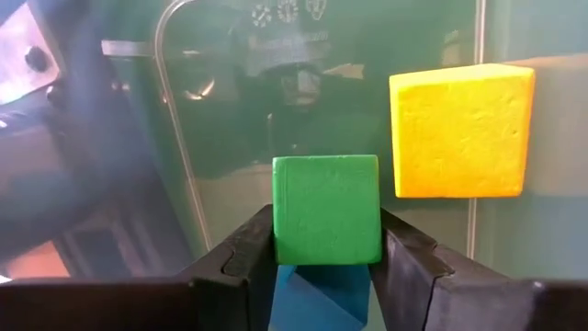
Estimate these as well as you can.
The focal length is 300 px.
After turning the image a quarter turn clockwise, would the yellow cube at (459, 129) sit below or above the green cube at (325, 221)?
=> below
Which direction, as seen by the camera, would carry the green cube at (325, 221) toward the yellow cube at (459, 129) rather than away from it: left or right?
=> right
